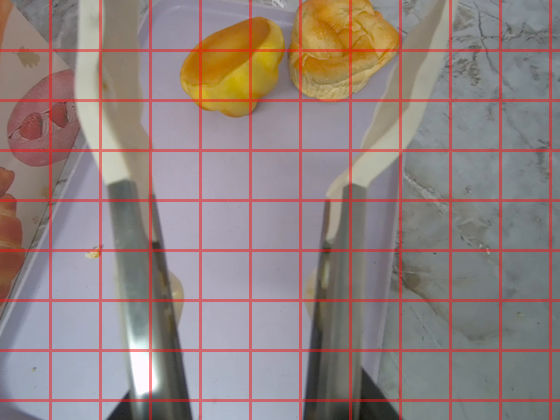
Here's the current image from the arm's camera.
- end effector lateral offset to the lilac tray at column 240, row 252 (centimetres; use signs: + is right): -0.8
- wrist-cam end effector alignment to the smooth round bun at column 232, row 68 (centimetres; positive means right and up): -1.3, +7.5
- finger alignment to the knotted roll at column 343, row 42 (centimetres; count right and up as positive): +7.6, +9.2
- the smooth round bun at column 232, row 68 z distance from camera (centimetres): 20.5
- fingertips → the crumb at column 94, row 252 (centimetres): 18.7
